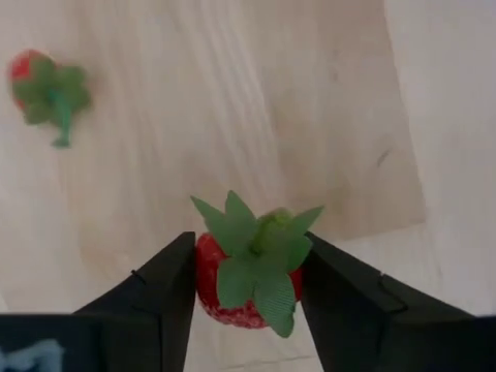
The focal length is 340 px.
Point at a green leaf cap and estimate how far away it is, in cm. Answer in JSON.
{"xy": [51, 92], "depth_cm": 12.7}
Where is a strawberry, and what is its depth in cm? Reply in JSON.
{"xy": [250, 249], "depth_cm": 8.5}
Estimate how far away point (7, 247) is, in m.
0.155
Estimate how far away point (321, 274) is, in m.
0.082
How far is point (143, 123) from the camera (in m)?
0.137
